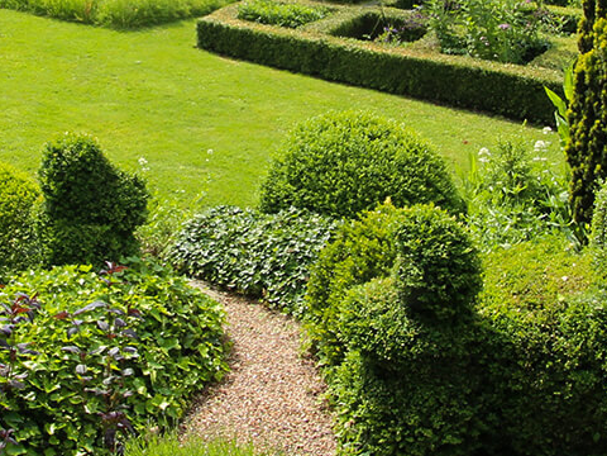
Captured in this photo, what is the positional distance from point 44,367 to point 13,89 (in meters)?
6.61

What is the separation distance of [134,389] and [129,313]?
55 cm

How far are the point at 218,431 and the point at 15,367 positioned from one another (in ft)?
3.66

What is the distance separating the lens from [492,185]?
681 centimetres

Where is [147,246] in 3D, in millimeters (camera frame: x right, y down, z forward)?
(-1190, 142, 6568)

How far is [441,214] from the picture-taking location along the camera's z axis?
13.9ft

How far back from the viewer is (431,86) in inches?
410

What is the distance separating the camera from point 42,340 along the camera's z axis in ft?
14.4

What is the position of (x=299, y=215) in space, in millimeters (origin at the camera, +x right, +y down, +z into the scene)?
(-38, -89, 6331)

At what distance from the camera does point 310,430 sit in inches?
185

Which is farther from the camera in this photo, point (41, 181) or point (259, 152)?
point (259, 152)

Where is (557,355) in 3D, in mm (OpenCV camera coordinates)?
(1144, 574, 4223)

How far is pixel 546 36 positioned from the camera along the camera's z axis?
11.6 m

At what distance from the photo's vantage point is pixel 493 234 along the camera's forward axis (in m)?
5.98

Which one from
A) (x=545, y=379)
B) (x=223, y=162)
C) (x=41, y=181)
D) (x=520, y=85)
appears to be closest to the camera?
(x=545, y=379)

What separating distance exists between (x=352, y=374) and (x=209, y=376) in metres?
0.89

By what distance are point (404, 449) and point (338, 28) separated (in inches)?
325

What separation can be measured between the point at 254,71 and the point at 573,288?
7.38 metres

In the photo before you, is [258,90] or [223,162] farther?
[258,90]

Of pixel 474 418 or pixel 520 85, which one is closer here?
pixel 474 418

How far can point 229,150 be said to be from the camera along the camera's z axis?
28.3 ft

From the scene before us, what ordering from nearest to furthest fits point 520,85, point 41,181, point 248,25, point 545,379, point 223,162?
point 545,379 → point 41,181 → point 223,162 → point 520,85 → point 248,25

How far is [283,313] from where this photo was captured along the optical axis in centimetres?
587
